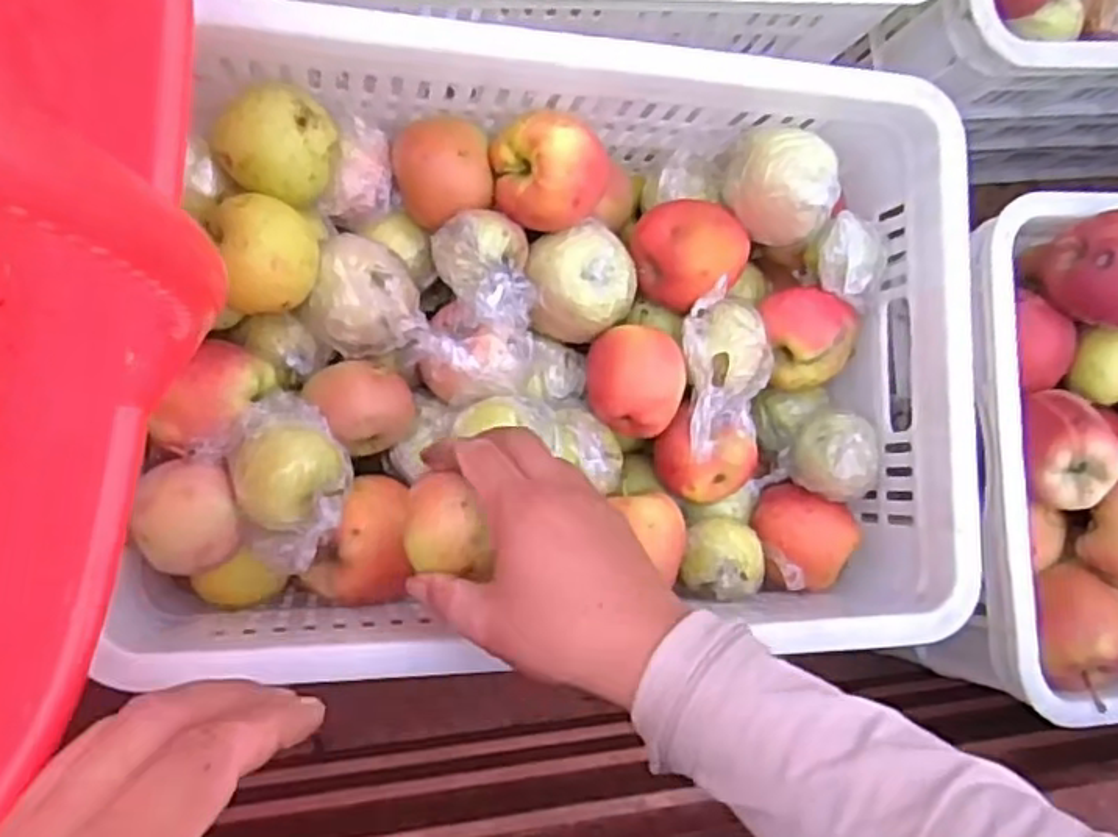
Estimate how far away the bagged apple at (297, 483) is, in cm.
54.3
